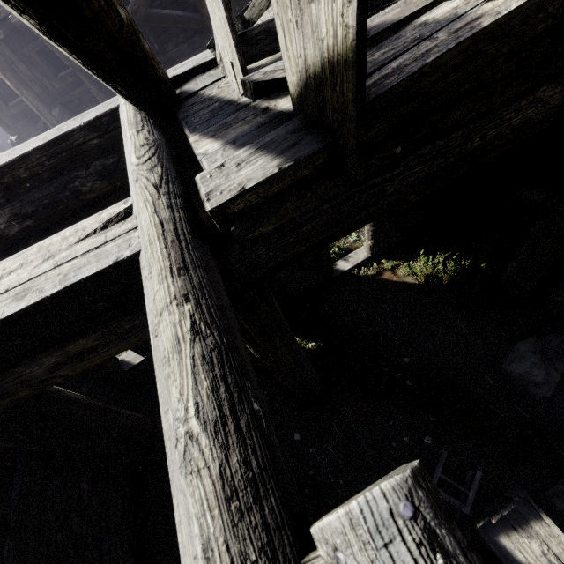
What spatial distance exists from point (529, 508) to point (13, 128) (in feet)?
65.8

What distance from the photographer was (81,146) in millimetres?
3238

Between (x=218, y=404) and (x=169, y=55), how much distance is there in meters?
13.6

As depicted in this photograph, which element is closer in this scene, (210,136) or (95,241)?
(95,241)

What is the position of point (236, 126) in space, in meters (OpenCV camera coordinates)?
(-0.37, -1.26, 2.28)

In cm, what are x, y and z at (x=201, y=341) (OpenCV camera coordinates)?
(-33, 24, 116)

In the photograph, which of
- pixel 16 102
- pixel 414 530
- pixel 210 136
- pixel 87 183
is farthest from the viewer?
pixel 16 102

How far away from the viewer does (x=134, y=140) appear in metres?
2.32

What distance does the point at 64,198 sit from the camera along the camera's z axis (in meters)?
3.51

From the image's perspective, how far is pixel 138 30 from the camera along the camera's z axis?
1.85 metres

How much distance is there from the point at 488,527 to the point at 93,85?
15442 mm

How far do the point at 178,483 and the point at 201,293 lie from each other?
0.74 metres

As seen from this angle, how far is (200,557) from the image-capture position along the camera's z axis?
0.78 m

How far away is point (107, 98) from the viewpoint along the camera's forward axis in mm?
10625

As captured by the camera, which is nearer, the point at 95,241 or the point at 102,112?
the point at 95,241

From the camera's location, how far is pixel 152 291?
1.38 m

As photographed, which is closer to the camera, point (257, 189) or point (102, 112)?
point (257, 189)

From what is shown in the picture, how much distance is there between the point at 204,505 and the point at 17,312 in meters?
1.62

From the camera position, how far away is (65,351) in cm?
197

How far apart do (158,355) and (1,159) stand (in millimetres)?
3687

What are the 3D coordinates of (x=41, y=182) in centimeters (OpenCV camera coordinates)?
(-287, -118, 337)

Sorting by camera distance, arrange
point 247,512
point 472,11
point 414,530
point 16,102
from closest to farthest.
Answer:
point 414,530
point 247,512
point 472,11
point 16,102

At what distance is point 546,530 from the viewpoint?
402cm
